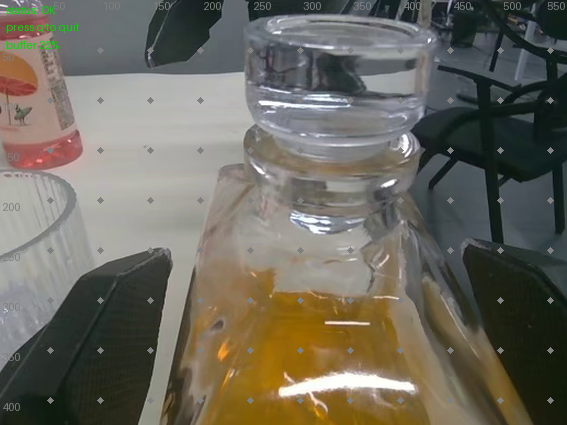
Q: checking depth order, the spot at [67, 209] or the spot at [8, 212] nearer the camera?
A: The spot at [67, 209].
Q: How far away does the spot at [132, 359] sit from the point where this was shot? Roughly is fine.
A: Approximately 7 cm.
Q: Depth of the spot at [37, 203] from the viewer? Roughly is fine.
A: Approximately 17 cm.
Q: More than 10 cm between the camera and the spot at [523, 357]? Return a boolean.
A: False
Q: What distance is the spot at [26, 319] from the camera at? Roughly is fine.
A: Approximately 13 cm.
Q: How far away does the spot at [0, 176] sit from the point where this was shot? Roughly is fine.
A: Approximately 17 cm.
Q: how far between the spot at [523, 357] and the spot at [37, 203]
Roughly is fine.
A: Approximately 17 cm.
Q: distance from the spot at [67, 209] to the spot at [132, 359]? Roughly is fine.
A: Approximately 9 cm.
